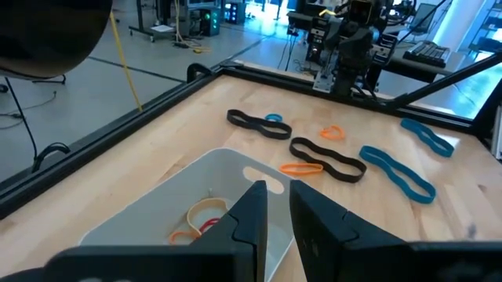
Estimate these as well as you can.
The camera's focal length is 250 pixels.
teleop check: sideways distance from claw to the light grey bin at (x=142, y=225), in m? left: 0.119 meters
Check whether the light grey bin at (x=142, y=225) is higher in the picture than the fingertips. no
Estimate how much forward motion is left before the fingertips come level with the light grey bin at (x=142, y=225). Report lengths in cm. about 10.9 centimeters
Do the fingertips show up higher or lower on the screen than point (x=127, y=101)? lower
